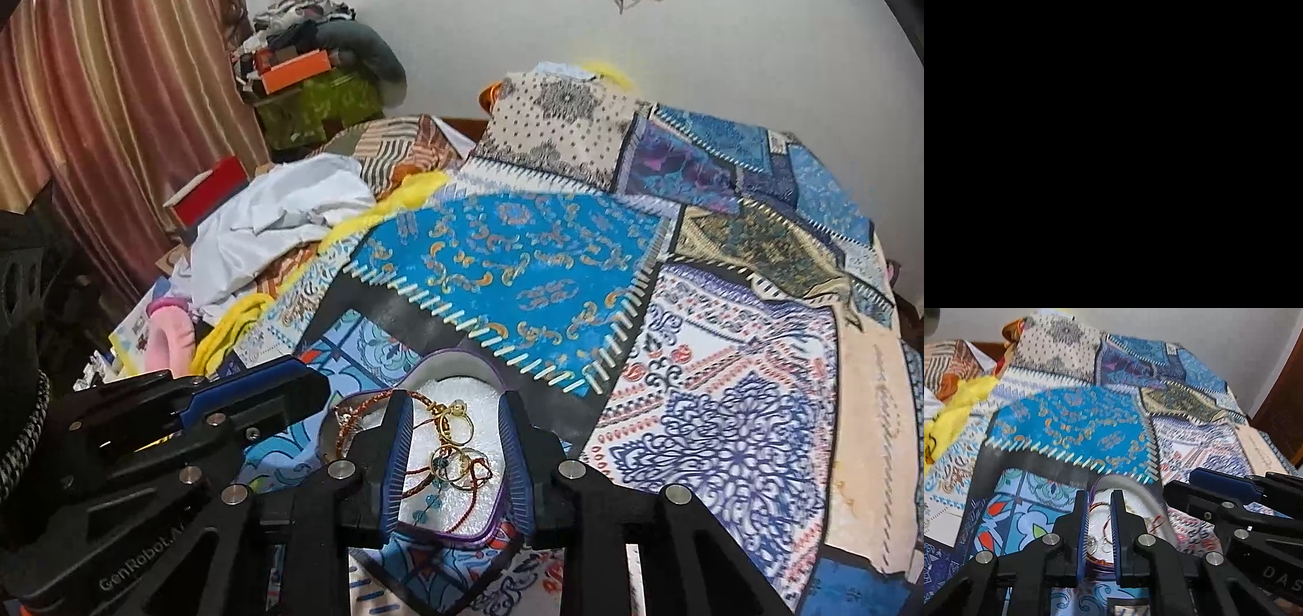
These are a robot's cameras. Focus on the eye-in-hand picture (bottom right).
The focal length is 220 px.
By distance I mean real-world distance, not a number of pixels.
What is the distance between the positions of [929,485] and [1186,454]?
35.8 centimetres

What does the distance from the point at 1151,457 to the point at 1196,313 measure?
1.505m

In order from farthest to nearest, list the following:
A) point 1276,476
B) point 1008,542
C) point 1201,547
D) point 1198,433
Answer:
point 1198,433
point 1201,547
point 1008,542
point 1276,476

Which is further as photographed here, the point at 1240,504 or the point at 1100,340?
the point at 1100,340

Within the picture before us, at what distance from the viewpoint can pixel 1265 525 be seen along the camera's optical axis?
0.275ft

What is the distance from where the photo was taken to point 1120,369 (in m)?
0.612

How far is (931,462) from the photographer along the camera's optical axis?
26.2 cm

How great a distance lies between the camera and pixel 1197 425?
0.392 m

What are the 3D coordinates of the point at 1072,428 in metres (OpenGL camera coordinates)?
(-0.053, 0.043, -0.276)

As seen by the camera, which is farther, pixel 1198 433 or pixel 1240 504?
pixel 1198 433

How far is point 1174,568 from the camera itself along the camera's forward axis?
67 millimetres

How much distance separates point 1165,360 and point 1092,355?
0.335 m

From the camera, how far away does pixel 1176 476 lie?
0.294 meters

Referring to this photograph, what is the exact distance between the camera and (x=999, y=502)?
0.187m

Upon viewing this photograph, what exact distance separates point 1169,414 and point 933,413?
557 millimetres

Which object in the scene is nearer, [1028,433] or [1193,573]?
[1193,573]

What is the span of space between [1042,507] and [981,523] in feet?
0.206

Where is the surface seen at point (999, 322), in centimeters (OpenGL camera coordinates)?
(-73.5, 89.1, -106.8)

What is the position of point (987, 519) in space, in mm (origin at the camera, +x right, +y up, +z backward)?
(-115, -56, -174)

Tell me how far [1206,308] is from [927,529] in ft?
5.896

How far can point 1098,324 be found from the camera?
4.063 ft

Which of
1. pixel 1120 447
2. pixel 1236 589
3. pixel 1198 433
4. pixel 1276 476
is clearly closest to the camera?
pixel 1236 589

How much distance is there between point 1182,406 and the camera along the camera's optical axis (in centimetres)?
47.2
